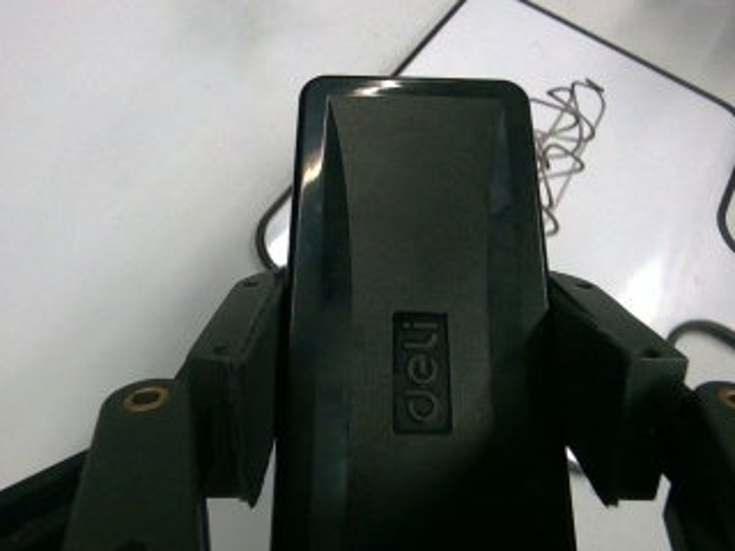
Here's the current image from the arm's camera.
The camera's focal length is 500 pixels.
| the eraser located at (414,320) depth estimate | 8.0 cm |
| depth to the scribble located at (556,127) | 23.4 cm |
| camera-to-point at (221,56) distance | 24.0 cm |
| the point at (148,363) depth (from camera) | 18.0 cm |
| the eraser located at (414,320)–the scribble located at (556,127) distance | 19.1 cm |
| the point at (614,276) camera range | 20.5 cm |
| the point at (49,322) z-depth | 18.2 cm |
| distance camera to the point at (21,203) | 20.0 cm |
